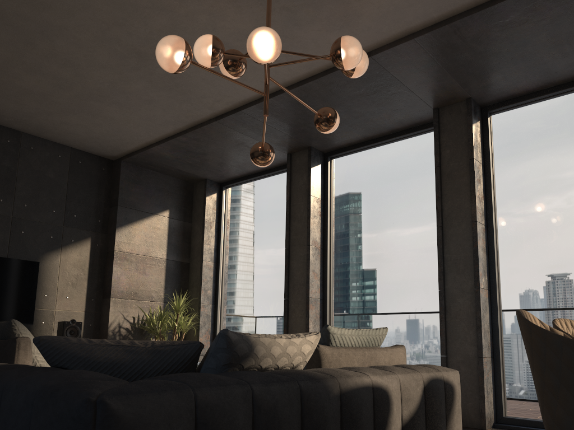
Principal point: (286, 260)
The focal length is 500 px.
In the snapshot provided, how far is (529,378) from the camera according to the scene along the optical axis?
426 centimetres

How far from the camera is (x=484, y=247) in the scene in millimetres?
4538

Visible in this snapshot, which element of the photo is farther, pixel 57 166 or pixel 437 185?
pixel 57 166

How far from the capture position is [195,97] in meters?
4.86

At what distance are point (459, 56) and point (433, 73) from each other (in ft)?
0.95

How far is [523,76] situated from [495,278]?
1.78m

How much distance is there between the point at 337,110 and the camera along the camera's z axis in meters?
4.96

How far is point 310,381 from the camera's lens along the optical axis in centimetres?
161

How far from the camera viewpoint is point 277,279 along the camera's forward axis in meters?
6.35

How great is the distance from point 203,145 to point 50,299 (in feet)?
8.38

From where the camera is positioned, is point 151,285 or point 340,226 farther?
point 151,285

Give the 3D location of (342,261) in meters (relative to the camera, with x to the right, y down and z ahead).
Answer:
(0.64, 0.02, 5.72)

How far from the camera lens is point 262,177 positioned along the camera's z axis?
22.3 ft

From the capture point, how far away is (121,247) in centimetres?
636

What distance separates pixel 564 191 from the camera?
4.28 m

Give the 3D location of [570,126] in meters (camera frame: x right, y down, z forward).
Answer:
(2.48, -1.17, 4.33)

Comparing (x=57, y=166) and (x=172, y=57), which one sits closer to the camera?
(x=172, y=57)

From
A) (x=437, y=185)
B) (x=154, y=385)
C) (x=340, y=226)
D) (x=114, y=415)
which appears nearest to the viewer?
(x=114, y=415)

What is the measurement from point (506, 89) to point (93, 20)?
3.55 metres

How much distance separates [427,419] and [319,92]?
3.36 meters

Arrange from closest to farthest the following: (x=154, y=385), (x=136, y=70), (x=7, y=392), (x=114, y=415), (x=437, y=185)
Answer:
(x=114, y=415) < (x=154, y=385) < (x=7, y=392) < (x=136, y=70) < (x=437, y=185)

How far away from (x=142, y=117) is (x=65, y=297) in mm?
2355

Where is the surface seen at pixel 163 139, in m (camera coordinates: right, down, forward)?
(-1.47, -1.44, 5.89)
